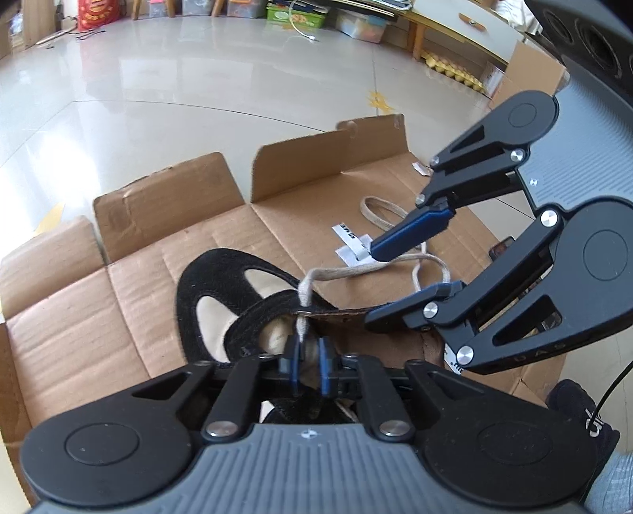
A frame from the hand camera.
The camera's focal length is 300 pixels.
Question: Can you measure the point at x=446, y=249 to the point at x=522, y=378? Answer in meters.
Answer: 0.18m.

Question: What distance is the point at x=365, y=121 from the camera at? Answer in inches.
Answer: 13in.

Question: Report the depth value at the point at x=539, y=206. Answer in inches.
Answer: 3in.

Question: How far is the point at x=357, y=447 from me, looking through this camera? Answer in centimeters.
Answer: 5cm.

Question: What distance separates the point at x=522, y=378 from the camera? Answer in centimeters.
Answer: 24cm.

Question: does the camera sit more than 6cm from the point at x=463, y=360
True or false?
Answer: True.

